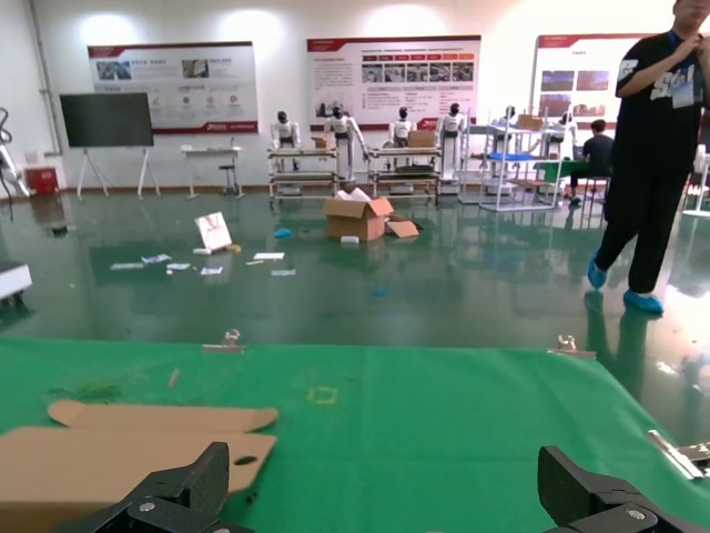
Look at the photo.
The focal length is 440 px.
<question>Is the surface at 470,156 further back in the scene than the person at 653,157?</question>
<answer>Yes.</answer>
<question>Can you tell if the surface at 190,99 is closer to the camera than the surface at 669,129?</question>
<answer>No.</answer>
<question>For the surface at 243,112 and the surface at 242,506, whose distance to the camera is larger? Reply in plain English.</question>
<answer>The surface at 243,112 is further away.</answer>
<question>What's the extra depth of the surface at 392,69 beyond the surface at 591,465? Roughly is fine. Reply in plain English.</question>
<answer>My estimate is 5.9 m.</answer>
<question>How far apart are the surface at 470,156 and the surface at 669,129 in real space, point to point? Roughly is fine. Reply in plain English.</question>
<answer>My estimate is 4.5 m.</answer>
